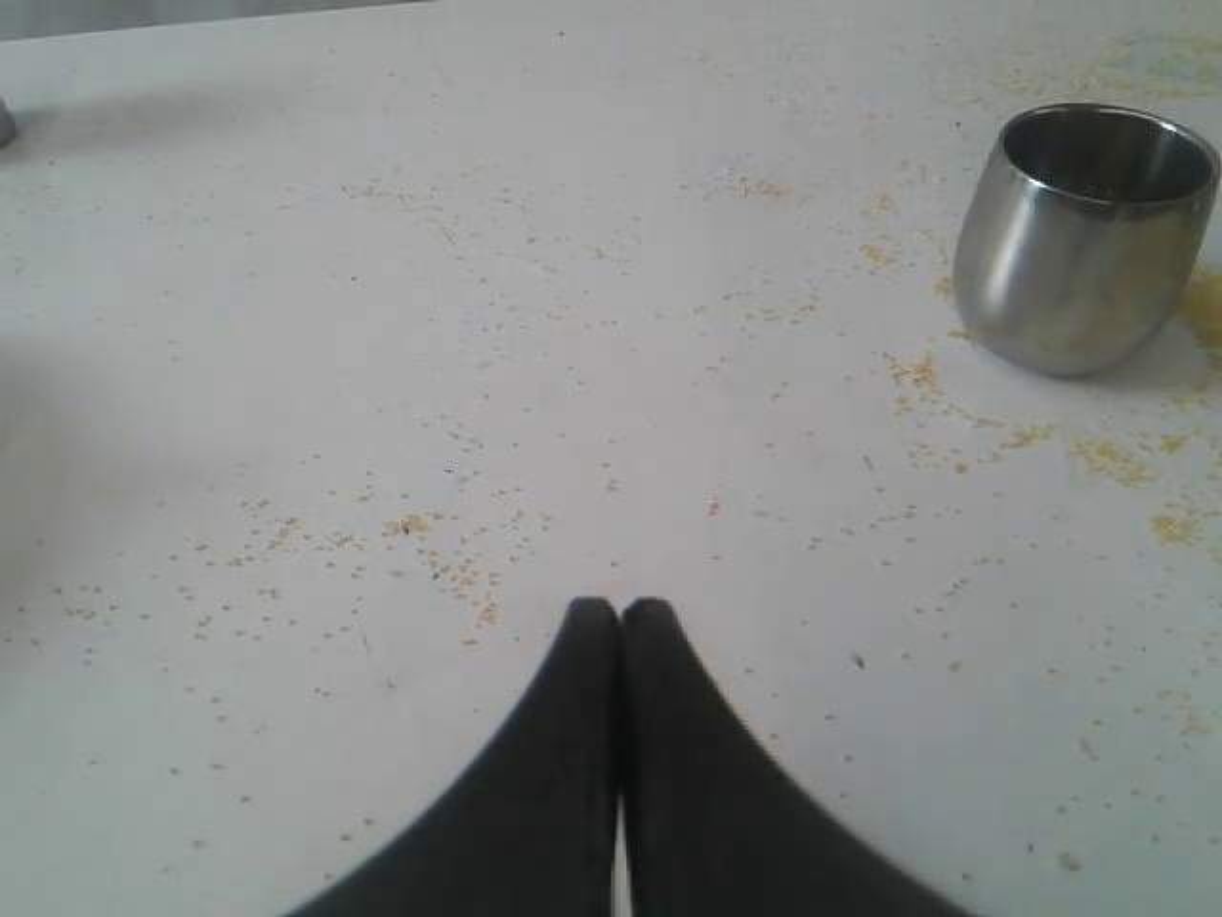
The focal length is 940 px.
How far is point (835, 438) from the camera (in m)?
0.326
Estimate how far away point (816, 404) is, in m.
0.339
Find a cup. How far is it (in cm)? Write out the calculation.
Position in the image: (1089, 214)
Edges: (1031, 370), (1129, 109)
Span in pixels = √((1129 - 1031)² + (370 - 109)²) = 279 px
Actual span ≈ 9.3 cm
Distance = focal length · actual span / span in pixels = 940 · 9.3 / 279 = 31.3 cm
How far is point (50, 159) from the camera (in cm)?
51.7
